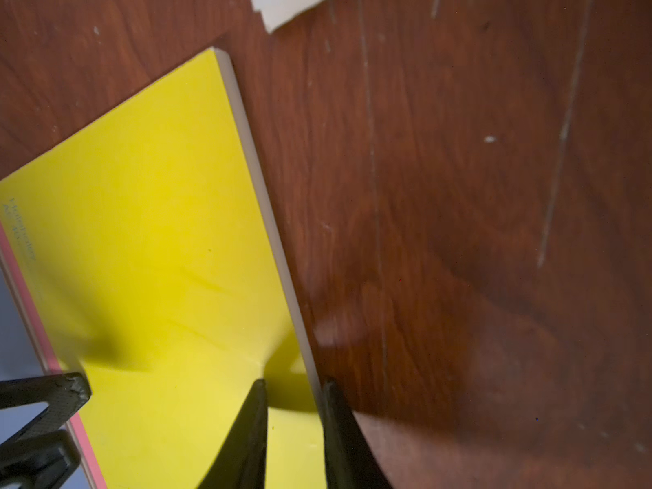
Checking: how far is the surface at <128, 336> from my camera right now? around 0.11 m
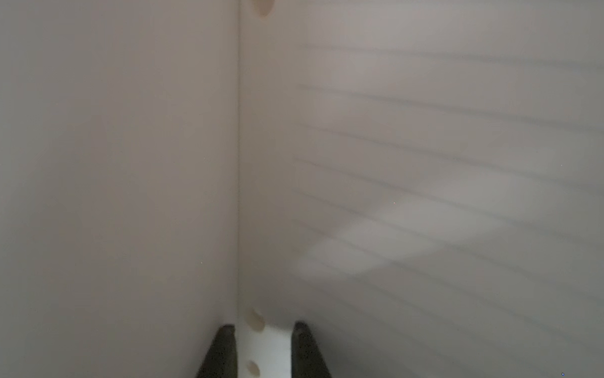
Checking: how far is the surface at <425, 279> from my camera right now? around 0.07 m
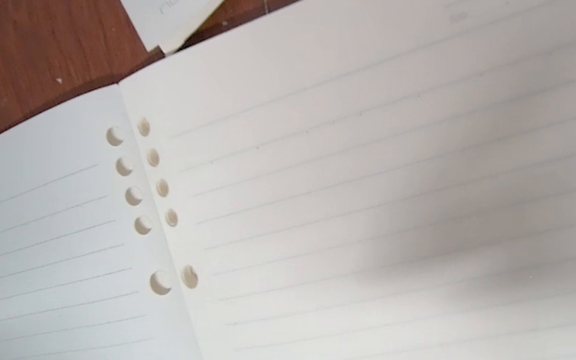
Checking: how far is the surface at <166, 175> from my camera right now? around 0.16 m
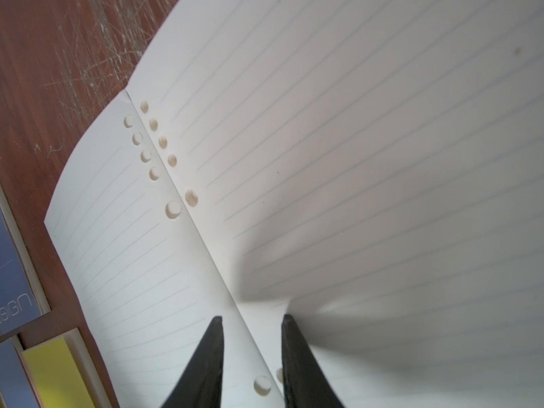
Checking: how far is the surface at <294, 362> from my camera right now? around 0.07 m
